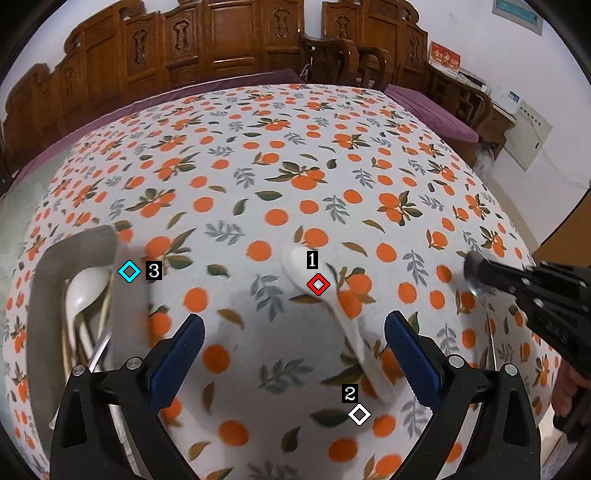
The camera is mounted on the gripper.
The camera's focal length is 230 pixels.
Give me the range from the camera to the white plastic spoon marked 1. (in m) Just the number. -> 0.167
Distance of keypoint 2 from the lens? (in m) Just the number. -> 0.126
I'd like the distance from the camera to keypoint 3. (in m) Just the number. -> 0.135
